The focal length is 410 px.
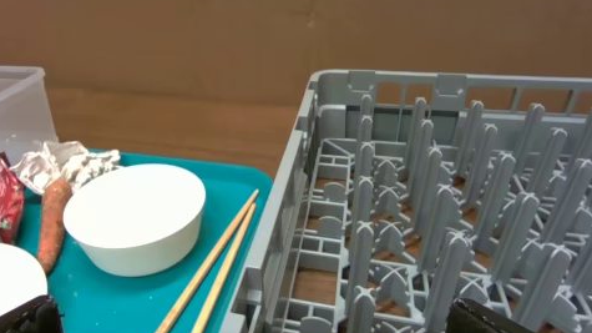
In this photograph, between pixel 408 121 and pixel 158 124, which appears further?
pixel 158 124

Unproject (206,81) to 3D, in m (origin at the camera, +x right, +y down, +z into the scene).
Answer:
(-0.149, -0.139, 0.656)

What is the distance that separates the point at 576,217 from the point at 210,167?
0.346m

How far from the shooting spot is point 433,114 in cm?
47.7

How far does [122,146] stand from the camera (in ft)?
1.722

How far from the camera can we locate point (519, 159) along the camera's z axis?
1.418 ft

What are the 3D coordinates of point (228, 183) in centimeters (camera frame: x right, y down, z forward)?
(-7.6, 1.9, 44.6)

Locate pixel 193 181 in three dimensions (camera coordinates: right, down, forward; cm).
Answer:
(-9.5, 1.4, 36.5)

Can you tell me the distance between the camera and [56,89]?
717mm

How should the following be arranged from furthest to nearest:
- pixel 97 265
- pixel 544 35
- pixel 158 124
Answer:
pixel 158 124 > pixel 544 35 > pixel 97 265

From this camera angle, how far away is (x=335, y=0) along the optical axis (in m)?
0.550

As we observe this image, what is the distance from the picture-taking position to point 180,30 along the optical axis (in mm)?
623

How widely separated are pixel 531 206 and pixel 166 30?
559 millimetres

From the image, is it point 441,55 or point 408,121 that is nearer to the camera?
point 408,121

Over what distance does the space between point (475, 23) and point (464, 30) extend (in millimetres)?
14

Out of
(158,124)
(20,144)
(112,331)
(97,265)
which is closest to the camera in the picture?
(112,331)

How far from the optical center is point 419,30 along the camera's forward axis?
1.795 ft

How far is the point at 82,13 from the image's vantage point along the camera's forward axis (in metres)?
0.650

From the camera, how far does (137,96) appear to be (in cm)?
67.7

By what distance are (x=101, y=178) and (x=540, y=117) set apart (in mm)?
416

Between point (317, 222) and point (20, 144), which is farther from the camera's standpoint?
point (20, 144)

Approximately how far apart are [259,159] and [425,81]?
20.7 centimetres

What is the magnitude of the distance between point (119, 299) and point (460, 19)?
502 mm
